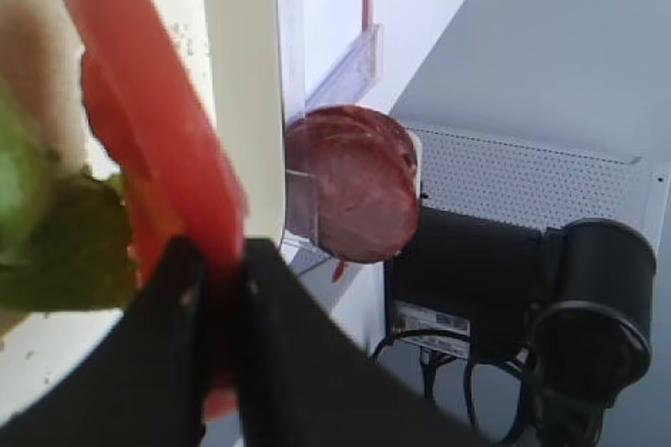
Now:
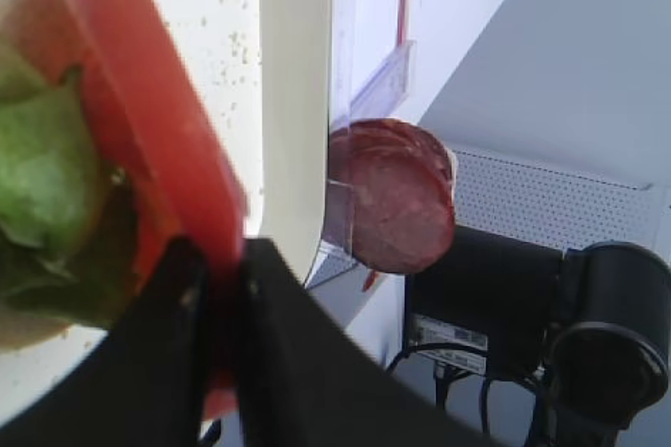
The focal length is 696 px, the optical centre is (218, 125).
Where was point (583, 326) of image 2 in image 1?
[562, 306]
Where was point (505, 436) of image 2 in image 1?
[491, 421]
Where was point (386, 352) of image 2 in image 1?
[369, 340]
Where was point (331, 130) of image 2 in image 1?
[288, 119]
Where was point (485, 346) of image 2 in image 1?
[467, 331]
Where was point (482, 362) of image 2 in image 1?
[465, 346]
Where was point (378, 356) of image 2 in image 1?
[362, 345]
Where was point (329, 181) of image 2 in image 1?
[290, 172]
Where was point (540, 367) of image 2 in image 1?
[523, 350]
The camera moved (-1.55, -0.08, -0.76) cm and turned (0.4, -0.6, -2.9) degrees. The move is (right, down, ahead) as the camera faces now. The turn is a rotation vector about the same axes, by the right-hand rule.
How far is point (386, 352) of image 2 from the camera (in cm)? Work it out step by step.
Match in image 1: (369, 340)
Lens distortion: small
Corrected for the turn = (369, 340) rotated by (-0.4, 0.6, 2.9) degrees = (366, 353)
Shift in x = 366 - 386 = -20 px
Pixels from centre = 366 - 218 = 148 px
Depth = (focal length * move right - pixels from centre * move ahead) / shift = (696 * (-1.55) - 148 * (-0.76)) / (-20) = (-1078.8 - (-112.48)) / (-20) = -966.32 / (-20) = 48.3 cm
